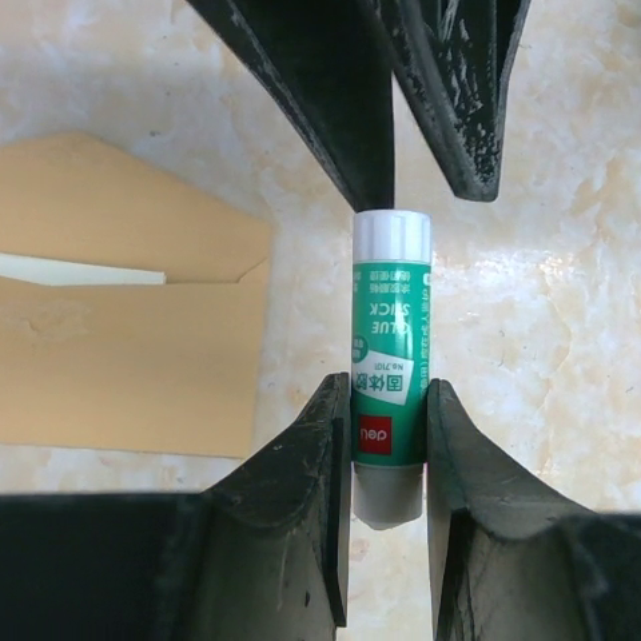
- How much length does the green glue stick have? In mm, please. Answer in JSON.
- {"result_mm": 74}
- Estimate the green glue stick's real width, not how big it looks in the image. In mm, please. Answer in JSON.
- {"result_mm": 18}
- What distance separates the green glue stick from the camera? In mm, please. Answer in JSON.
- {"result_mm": 133}
